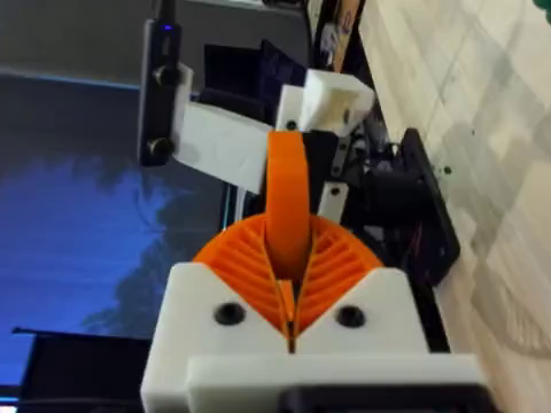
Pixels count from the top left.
Query: what depth is the point at (x=447, y=239) at
(Unit: feet) Return JSON.
Result: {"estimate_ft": 1.3}
Query: Tell me how far into the scene the point at (x=92, y=70) sits, measured from the camera. (Unit: feet) Return JSON.
Result: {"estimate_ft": 9.8}
Query: Depth of the point at (x=436, y=208) from the viewer (feet)? Return JSON.
Result: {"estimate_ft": 1.4}
Query: Estimate the camera's range to the point at (x=503, y=269). (Unit: feet) Return JSON.
Result: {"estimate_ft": 1.1}
Query: Depth ordering question: the point at (x=103, y=226) in front of the point at (x=119, y=342) relative to the camera? Return JSON.
Result: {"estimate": false}
Query: What distance separates the point at (x=126, y=78) from the camera (feet)? Return JSON.
Result: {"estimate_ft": 9.9}
Query: Distance, the point at (x=119, y=342) to the point at (x=503, y=269) (feet)? Return JSON.
Result: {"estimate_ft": 4.9}
